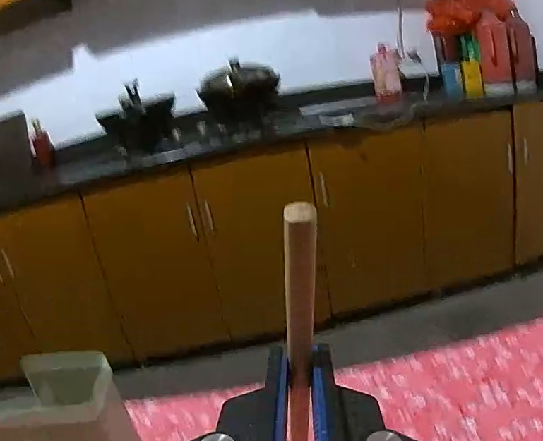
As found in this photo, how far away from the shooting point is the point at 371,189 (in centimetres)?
144.0

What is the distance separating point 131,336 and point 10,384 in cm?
65.7

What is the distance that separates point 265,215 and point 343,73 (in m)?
0.854

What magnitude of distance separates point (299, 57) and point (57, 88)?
109.5 centimetres

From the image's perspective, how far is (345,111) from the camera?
157.6cm

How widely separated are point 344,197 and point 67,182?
92.7cm

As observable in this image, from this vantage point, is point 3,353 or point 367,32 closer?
point 3,353

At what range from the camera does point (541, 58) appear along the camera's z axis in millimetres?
1589

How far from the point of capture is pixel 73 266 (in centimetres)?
139.2

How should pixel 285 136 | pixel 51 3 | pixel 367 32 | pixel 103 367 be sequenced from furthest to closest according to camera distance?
pixel 367 32 > pixel 51 3 > pixel 285 136 > pixel 103 367

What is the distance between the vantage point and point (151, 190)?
1.356 meters

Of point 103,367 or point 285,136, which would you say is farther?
point 285,136

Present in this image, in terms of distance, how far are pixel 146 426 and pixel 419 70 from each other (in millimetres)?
1941

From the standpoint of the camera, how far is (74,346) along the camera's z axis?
1.482 meters

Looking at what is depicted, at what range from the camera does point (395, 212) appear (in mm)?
1473

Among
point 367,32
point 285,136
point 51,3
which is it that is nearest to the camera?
point 285,136

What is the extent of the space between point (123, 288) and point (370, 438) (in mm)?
1476

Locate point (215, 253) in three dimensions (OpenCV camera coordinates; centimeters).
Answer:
(-18.6, 10.9, 144.4)

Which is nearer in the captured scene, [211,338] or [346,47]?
[211,338]

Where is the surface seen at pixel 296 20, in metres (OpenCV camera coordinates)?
(0.101, -0.889, 1.785)

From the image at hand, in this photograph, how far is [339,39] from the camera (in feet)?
5.987

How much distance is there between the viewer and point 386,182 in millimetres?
1439

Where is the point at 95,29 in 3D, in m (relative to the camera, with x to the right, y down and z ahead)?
(-0.785, -0.854, 1.693)
